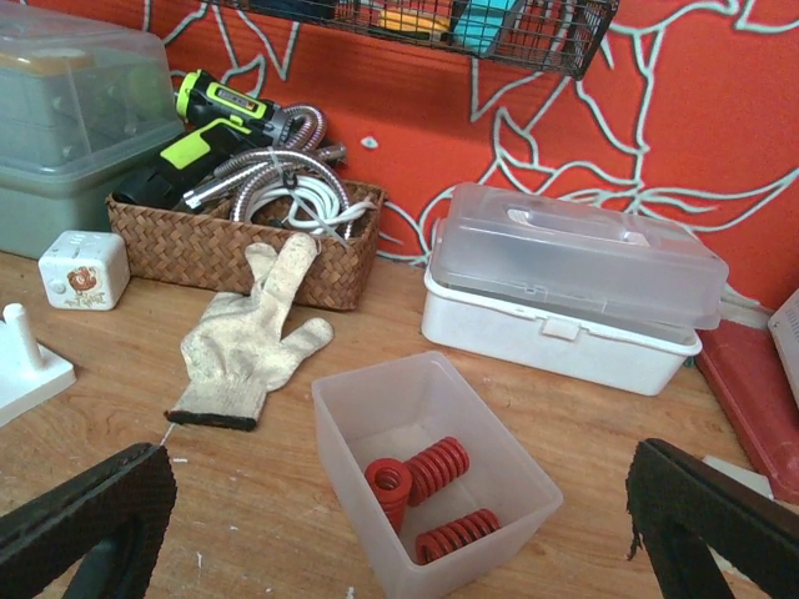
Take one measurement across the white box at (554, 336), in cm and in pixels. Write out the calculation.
Physical size ~ 24.8 cm
Opposite edges: (424, 307), (680, 364)
Size in the image = sqrt((680 - 424)**2 + (364 - 307)**2) = 262 px
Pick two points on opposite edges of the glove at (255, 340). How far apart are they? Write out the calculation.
Physical size ~ 18.2 cm
Opposite edges: (198, 423), (316, 254)
Size in the image = sqrt((316 - 198)**2 + (423 - 254)**2) = 206 px
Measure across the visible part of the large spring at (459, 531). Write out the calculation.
Physical size ~ 5.6 cm
Opposite edges: (416, 553), (494, 515)
Size in the image = sqrt((494 - 416)**2 + (553 - 515)**2) = 87 px
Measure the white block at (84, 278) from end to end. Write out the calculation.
Physical size ~ 7.3 cm
Opposite edges: (84, 232), (84, 308)
Size in the image = 308 - 232 = 76 px
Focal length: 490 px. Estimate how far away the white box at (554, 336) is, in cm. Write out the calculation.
Depth = focal length * physical size / size in the image = 490 * 24.8 / 262 = 46.4 cm
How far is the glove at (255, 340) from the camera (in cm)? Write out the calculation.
Depth = focal length * physical size / size in the image = 490 * 18.2 / 206 = 43.3 cm
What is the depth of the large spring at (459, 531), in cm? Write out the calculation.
Depth = focal length * physical size / size in the image = 490 * 5.6 / 87 = 31.5 cm
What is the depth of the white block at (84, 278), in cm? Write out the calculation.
Depth = focal length * physical size / size in the image = 490 * 7.3 / 76 = 47.1 cm
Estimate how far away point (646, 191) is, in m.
0.563
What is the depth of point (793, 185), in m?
0.523
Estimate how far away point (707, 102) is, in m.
0.504
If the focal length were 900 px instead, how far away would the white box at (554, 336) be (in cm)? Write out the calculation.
Depth = focal length * physical size / size in the image = 900 * 24.8 / 262 = 85.2 cm
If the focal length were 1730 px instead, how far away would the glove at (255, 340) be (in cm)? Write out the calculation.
Depth = focal length * physical size / size in the image = 1730 * 18.2 / 206 = 152.8 cm
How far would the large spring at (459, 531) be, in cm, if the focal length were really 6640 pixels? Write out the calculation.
Depth = focal length * physical size / size in the image = 6640 * 5.6 / 87 = 427.4 cm
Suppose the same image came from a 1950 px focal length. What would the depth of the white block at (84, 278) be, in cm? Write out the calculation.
Depth = focal length * physical size / size in the image = 1950 * 7.3 / 76 = 187.3 cm
